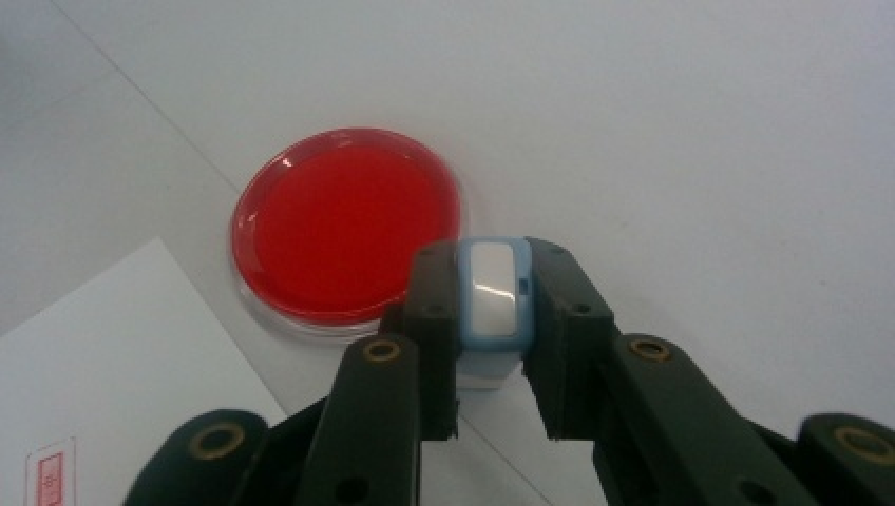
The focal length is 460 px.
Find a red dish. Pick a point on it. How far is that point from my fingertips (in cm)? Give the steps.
Where the fingertips would meet: at (482, 279), depth ≈ 11.2 cm
Red dish: at (349, 201), depth ≈ 15.7 cm
Forward = object depth - fingertip depth = 15.7 - 11.2 = 4.5 cm
Right of the fingertips ≈ -4.2 cm
Down from the fingertips ≈ -2.4 cm
Straight-line distance = √(forward² + right² + down²) = √(4.5² + (-4.2)² + (-2.4)²) = 6.6 cm
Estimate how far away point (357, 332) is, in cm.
14.0
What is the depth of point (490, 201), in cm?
17.0
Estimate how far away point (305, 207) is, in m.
0.156
